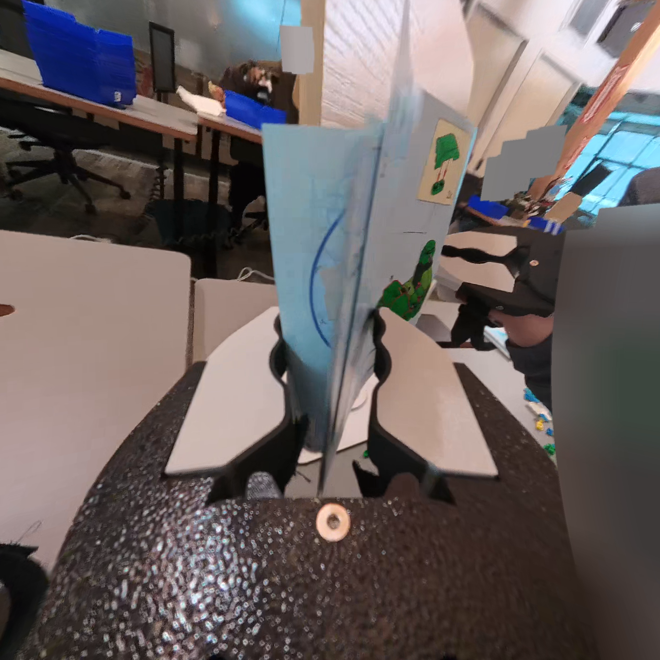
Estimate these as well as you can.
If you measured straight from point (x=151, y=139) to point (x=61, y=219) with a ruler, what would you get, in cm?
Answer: approximately 106.9 cm
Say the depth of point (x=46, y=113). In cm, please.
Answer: approximately 104.5 cm
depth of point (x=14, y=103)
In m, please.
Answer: approximately 1.041 m
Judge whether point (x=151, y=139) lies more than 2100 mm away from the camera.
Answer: nope
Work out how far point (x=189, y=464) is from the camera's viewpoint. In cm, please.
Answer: approximately 6.2 cm
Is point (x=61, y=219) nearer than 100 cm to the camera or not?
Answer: nope
